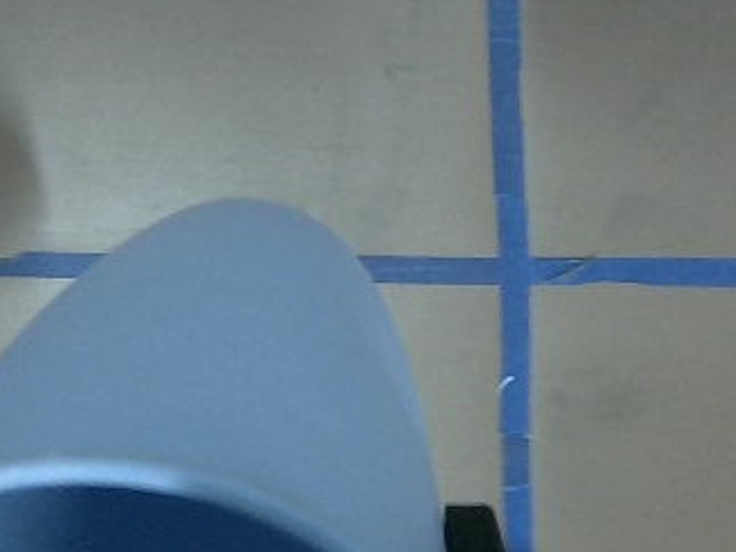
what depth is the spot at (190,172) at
approx. 0.354 metres
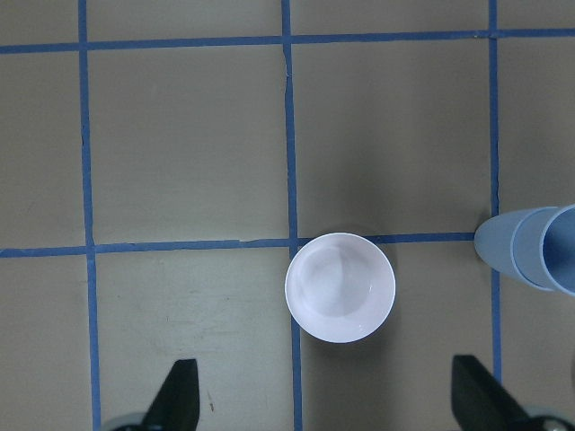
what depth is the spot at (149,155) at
approx. 0.491 metres
